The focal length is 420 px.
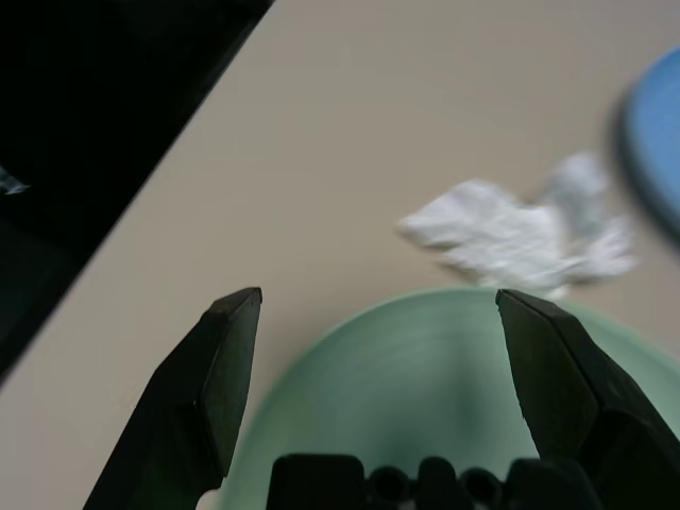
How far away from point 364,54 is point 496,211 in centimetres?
15.2

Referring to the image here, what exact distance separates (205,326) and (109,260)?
146mm

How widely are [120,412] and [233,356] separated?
109 mm

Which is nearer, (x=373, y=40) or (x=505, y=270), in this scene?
(x=505, y=270)

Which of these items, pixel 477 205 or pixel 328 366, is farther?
pixel 477 205

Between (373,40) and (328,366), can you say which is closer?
(328,366)

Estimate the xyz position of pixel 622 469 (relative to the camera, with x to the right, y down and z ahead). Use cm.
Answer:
(4.7, 3.6, 7.0)

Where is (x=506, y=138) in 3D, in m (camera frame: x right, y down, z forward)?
(0.092, -0.067, 0.235)

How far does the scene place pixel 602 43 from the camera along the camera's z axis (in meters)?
0.273

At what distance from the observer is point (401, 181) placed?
0.733 ft

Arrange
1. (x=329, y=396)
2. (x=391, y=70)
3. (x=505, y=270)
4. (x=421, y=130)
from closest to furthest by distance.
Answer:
1. (x=329, y=396)
2. (x=505, y=270)
3. (x=421, y=130)
4. (x=391, y=70)

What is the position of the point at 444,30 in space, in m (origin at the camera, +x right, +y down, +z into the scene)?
(0.072, -0.160, 0.291)

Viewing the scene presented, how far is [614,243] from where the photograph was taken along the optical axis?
19.3 centimetres

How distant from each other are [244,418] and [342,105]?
188 millimetres

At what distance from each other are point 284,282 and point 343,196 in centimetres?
5.8

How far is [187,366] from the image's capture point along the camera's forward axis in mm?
82

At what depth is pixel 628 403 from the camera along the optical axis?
7.1 cm

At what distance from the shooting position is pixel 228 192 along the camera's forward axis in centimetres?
22.8

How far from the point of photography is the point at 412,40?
0.288 meters

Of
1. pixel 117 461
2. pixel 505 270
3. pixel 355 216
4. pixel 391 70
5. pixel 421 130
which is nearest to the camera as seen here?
pixel 117 461

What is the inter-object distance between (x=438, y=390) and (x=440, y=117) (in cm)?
16.0

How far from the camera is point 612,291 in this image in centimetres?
18.4

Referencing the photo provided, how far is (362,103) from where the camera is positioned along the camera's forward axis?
257mm
